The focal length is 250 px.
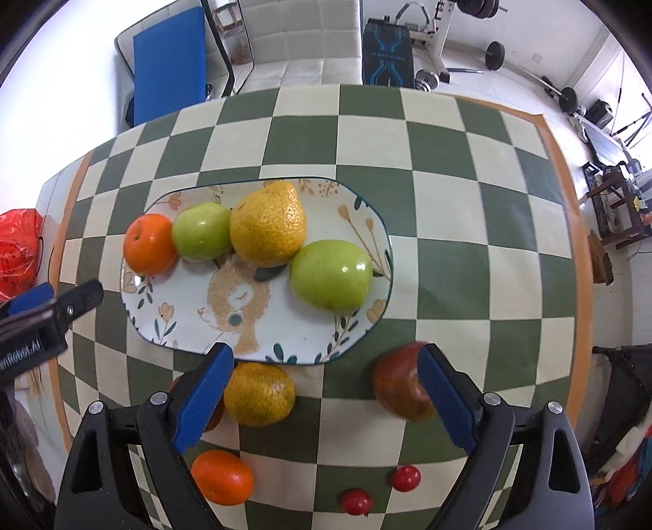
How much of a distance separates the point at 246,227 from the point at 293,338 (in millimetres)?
96

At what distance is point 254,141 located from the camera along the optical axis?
25.1cm

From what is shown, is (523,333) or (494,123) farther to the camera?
(494,123)

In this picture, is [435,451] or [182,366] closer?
[435,451]

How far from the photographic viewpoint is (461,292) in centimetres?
21.0

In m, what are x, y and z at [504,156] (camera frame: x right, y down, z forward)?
(0.228, -0.152, 0.229)

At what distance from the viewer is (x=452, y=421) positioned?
70 millimetres

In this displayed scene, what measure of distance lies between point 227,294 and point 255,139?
17.7 centimetres

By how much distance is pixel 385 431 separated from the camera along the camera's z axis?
0.640 ft

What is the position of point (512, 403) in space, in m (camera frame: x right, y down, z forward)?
(0.201, 0.135, 0.186)

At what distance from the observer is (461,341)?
7.99 inches

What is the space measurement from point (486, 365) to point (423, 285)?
106 mm

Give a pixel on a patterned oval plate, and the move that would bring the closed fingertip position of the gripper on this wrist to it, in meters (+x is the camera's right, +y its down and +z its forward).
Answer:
(196,322), offset (-0.122, 0.007, 0.084)

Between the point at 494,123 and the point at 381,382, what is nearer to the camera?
the point at 381,382

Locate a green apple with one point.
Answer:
[201, 231]

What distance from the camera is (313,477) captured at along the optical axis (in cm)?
19.1

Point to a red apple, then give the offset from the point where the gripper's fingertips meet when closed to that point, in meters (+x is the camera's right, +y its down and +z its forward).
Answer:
[401,385], offset (0.052, 0.038, 0.026)

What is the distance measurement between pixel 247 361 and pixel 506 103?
1999mm

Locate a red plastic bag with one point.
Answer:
(18, 249)

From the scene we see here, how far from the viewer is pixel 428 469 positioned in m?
0.183

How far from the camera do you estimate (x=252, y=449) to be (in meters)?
0.200

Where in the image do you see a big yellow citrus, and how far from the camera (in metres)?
(267, 223), 0.165 metres
